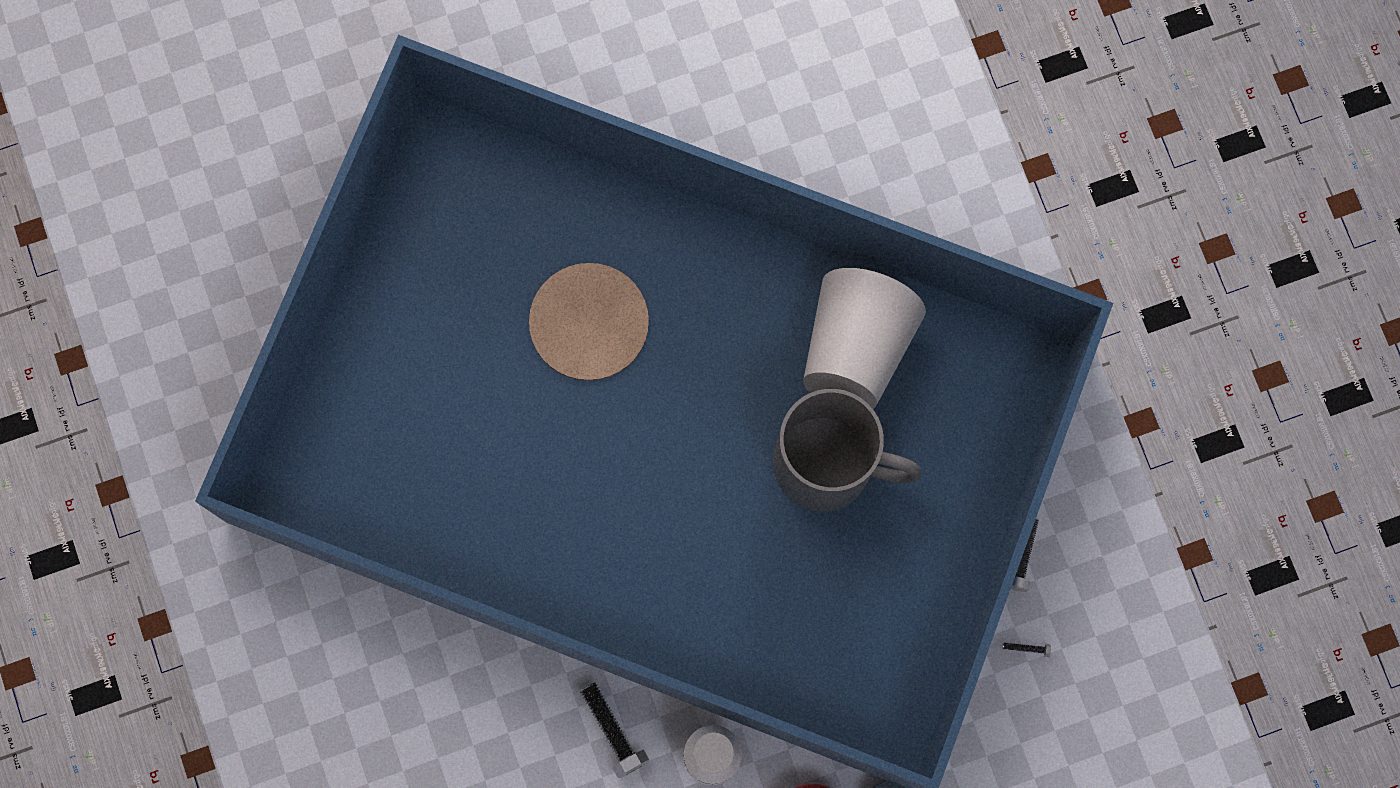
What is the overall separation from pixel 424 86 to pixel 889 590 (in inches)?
22.27

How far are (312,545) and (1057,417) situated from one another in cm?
58.5

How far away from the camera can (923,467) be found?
1813 millimetres

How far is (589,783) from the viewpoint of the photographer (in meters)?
1.764

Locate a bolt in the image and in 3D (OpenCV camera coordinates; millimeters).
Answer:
(1028,648), at (264, 204, 1782)

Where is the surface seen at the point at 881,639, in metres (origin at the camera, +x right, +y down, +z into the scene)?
(0.146, 0.198, 1.786)

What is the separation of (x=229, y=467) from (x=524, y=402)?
248mm

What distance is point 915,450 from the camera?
5.956 feet

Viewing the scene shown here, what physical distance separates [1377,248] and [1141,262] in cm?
28.1

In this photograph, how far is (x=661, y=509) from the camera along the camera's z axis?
5.917 feet

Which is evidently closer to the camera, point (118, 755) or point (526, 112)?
point (526, 112)

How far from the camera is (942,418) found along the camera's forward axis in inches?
71.68

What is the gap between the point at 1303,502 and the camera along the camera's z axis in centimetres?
256.5

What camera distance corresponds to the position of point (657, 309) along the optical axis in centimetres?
183.5

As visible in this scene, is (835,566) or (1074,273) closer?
(835,566)

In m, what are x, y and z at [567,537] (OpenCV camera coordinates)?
(-0.107, 0.116, 1.798)

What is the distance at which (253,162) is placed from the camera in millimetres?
1858
